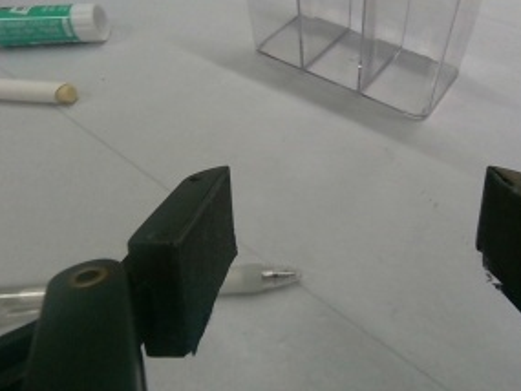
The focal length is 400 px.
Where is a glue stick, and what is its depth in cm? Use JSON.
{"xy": [21, 26], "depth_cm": 26.2}
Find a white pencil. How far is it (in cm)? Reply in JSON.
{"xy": [13, 90], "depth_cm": 23.6}
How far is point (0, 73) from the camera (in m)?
0.262
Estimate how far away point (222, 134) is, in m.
0.224
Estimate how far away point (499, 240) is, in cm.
9.2
